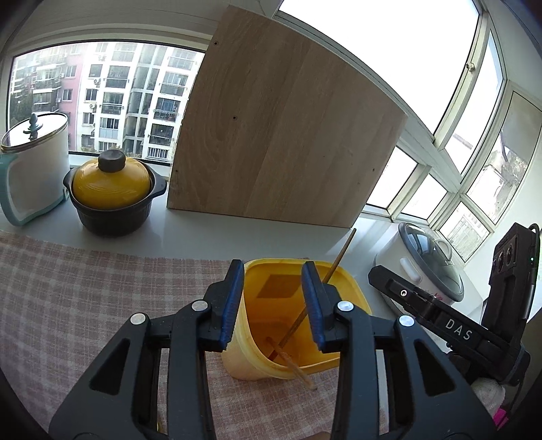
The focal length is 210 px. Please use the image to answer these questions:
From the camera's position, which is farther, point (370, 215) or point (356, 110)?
point (370, 215)

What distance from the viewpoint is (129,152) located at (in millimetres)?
417

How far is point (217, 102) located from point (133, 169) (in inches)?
7.16

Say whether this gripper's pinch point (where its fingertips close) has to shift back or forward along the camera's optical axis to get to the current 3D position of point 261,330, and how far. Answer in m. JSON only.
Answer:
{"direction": "forward", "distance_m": 0.140}

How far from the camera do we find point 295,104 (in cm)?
36.3

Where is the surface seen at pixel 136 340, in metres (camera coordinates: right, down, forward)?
(-0.048, 0.045, 0.052)

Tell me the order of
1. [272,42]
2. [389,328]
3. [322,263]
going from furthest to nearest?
[272,42] → [322,263] → [389,328]

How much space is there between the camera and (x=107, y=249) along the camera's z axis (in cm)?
25.5

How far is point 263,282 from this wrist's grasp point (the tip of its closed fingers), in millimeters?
102

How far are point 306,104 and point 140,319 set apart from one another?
1.382 feet

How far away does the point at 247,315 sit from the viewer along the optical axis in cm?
25.5

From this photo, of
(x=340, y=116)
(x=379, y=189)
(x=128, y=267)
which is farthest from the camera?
(x=379, y=189)

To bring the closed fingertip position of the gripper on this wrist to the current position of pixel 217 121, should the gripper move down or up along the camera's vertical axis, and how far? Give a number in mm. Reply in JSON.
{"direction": "up", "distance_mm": 197}

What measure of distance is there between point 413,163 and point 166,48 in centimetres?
101.0

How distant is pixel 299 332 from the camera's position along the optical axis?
26.8cm

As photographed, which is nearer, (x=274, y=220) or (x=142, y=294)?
(x=142, y=294)

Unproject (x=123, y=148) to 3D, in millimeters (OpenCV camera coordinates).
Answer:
(-368, -161, 402)

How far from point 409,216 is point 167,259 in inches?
50.66

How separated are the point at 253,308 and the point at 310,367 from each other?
13.6cm

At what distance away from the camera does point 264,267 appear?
0.203 m

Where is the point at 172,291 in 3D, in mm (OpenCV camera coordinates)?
(-144, 113, 264)

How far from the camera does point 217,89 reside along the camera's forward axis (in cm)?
30.1

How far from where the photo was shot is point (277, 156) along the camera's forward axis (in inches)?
16.46

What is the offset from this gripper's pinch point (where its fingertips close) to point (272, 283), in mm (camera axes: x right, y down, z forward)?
(1, 44, 98)

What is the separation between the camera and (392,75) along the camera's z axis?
0.481 m

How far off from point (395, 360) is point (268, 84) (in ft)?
1.311

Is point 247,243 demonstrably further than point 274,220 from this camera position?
No
